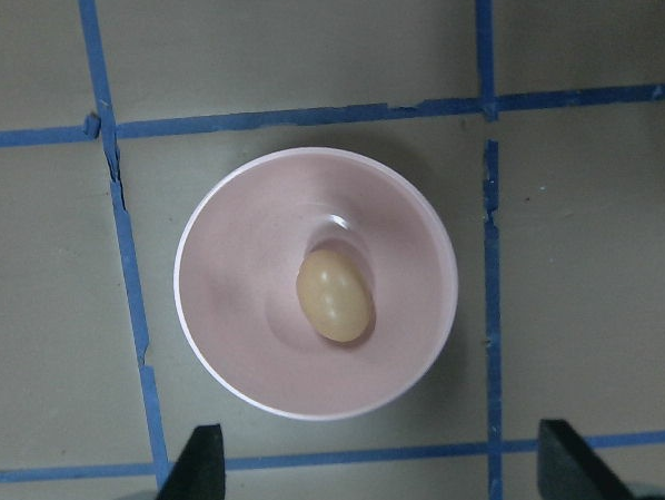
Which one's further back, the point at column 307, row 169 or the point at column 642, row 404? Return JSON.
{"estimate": "point at column 642, row 404"}
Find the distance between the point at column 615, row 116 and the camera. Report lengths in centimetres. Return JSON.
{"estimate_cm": 31.5}
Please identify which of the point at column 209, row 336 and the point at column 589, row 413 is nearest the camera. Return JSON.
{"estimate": "point at column 209, row 336"}
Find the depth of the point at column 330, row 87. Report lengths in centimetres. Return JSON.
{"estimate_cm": 31.4}
